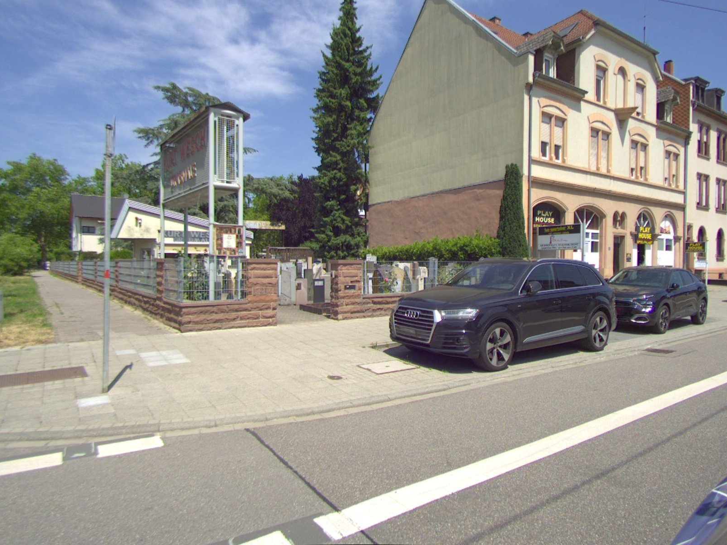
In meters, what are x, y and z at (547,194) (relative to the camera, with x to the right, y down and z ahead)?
(8.44, -3.43, 20.63)

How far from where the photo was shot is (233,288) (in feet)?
30.4

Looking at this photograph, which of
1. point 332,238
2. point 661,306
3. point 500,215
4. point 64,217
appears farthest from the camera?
point 64,217

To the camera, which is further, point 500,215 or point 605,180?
point 605,180

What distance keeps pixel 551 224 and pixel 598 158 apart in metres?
6.78

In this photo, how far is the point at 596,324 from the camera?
8.58 metres

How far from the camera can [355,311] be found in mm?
11090

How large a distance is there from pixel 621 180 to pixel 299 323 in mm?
21343

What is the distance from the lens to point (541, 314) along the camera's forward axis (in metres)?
7.36

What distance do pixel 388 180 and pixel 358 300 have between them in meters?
18.3

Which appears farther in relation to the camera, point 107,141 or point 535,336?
point 535,336

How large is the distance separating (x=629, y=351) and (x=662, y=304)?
2.91 metres

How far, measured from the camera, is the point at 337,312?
1092 cm

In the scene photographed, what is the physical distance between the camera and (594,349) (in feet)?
27.9

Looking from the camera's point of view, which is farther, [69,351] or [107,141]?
[69,351]

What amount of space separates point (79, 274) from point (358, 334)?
23.7 m

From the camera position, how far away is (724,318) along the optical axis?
13090mm

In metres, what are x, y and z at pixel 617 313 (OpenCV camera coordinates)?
(5.05, 0.79, 8.96)

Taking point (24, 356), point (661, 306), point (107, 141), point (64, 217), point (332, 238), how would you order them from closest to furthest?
point (107, 141) → point (24, 356) → point (661, 306) → point (332, 238) → point (64, 217)

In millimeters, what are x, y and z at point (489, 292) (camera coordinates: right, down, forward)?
(1964, 297, 7033)

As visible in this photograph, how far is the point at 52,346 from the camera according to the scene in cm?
729

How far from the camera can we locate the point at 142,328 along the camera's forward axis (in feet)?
30.3

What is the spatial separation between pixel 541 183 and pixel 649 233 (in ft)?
32.8
